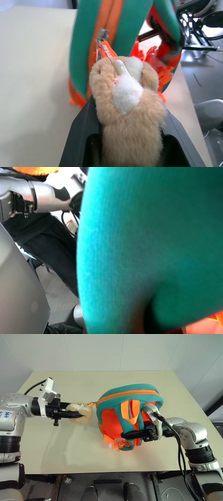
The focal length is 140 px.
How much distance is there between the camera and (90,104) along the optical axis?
6.9cm

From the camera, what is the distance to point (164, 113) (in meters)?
0.062

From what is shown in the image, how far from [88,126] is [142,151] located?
25 mm

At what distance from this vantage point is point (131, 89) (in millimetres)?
64

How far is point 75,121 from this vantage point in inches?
2.52

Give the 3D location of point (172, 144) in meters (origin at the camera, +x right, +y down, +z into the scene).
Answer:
(0.026, 0.026, 0.059)

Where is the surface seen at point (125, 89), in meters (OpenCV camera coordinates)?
(0.006, 0.003, 0.064)

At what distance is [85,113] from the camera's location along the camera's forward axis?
65 mm

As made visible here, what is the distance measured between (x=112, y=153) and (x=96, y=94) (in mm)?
28

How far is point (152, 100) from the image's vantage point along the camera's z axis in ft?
0.207

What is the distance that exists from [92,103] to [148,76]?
3.7 cm

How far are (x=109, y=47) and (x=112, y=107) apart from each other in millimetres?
59

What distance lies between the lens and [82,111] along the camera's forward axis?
0.222ft

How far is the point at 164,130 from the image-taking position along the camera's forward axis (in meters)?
0.058

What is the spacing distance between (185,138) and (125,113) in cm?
2.8

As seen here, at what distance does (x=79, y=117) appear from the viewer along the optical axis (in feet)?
0.214

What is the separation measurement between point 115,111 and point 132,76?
0.086 feet

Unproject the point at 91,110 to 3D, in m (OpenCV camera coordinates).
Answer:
(-0.010, 0.013, 0.066)
